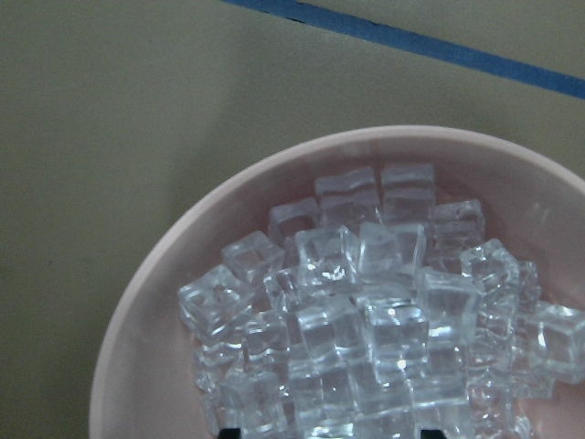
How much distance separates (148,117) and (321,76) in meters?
0.094

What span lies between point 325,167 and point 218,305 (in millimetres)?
77

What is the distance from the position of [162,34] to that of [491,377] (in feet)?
0.754

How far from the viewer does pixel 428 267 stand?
17.7 cm

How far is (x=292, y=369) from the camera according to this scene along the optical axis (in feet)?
0.596

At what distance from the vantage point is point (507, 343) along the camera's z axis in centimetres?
18.2

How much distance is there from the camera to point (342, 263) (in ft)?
0.555

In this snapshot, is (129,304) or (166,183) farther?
(166,183)

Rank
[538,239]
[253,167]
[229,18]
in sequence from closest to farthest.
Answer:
[253,167] < [538,239] < [229,18]

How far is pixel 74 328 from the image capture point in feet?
0.763

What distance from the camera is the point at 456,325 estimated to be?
0.176 meters

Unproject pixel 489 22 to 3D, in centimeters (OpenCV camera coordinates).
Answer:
(10.4, -10.4, 22.4)

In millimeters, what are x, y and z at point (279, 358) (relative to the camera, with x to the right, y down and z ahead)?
(-6, 61, 184)

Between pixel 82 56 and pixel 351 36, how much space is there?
14.1 cm

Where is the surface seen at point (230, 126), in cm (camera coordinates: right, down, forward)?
(-3.4, -4.9, 22.5)

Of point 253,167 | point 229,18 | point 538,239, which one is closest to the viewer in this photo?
point 253,167

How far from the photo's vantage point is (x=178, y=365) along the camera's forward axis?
18.8 cm

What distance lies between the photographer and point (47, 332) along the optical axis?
0.763ft

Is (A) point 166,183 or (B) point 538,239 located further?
(A) point 166,183

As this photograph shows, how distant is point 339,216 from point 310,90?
86 mm

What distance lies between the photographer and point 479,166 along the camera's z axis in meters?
0.150

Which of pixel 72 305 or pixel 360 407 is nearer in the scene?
pixel 360 407
